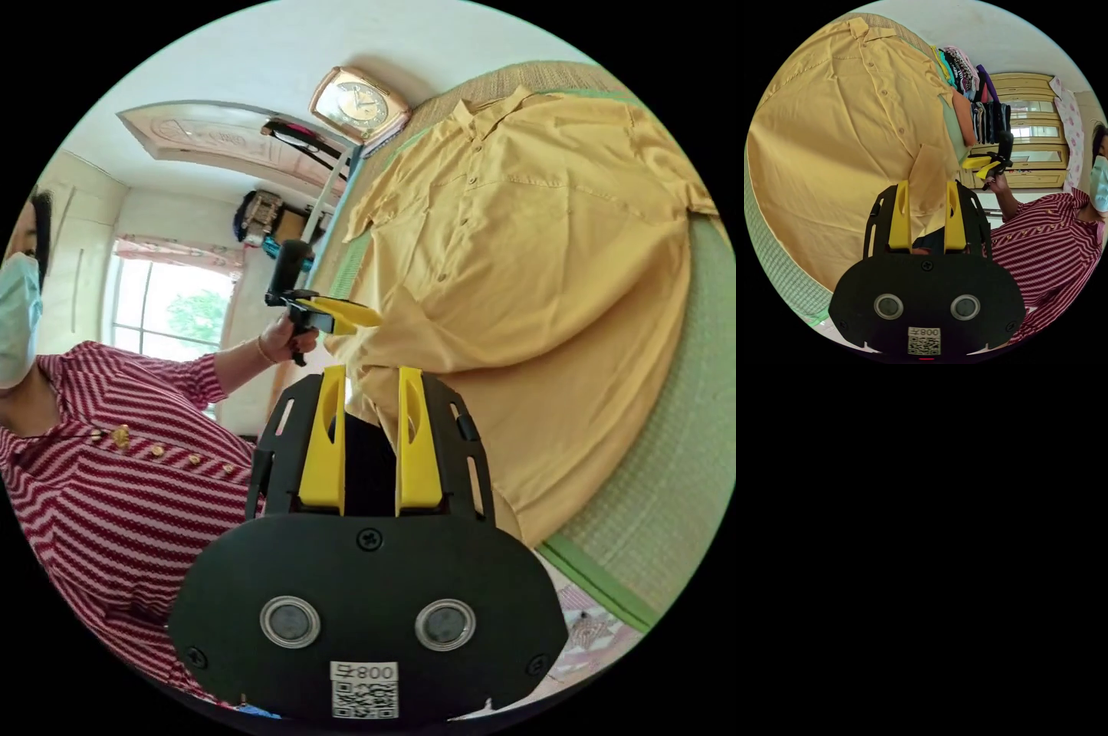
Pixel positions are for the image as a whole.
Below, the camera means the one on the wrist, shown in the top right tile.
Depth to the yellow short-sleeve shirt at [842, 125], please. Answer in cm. Approximately 10.6 cm.
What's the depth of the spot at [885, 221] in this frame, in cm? Approximately 7.6 cm.
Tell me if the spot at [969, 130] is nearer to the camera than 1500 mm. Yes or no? Yes.
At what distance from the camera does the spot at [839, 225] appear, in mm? Approximately 104 mm.
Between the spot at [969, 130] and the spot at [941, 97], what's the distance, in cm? Approximately 31.4 cm.
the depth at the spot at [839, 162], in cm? Approximately 10.7 cm.
